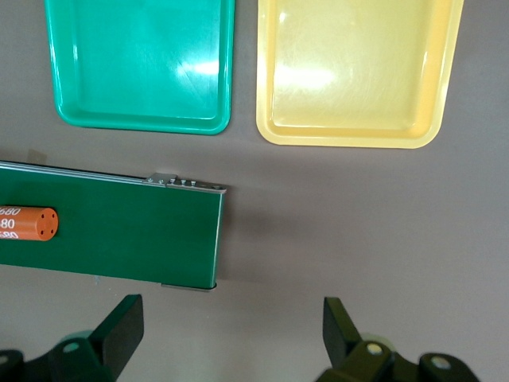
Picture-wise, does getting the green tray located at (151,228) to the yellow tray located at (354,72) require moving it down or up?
up
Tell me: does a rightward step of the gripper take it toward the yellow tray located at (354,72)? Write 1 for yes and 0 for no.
1
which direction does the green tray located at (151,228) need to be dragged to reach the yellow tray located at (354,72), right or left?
right
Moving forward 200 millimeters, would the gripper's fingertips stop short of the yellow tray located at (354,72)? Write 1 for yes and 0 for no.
1
